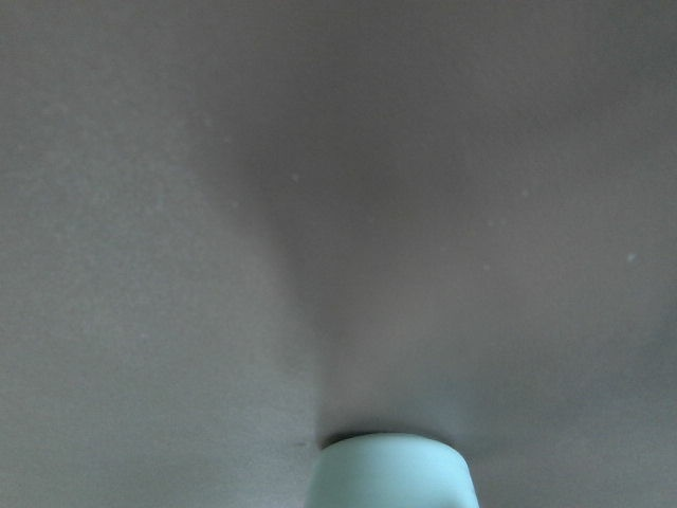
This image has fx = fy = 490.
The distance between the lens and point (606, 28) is 7 centimetres.
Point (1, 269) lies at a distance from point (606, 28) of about 13 centimetres.
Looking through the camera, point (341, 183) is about 9 centimetres away.
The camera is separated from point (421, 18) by 7 centimetres.
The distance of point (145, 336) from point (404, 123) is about 9 centimetres.
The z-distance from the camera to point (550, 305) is 12 centimetres.
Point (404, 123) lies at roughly 8 centimetres from the camera.
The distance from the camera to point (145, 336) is 13 centimetres.
